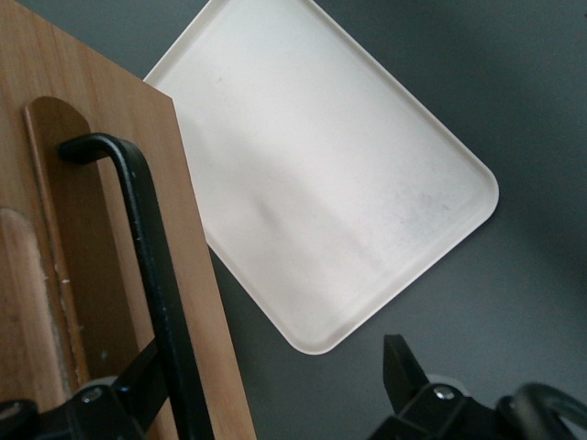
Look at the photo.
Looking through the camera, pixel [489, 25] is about 33.9 cm away.
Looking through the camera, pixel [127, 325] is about 15.4 cm away.
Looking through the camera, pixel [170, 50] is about 41.5 cm away.
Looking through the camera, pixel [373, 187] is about 36.9 cm away.
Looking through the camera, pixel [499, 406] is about 9.0 cm away.
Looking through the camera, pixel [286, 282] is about 39.4 cm away.
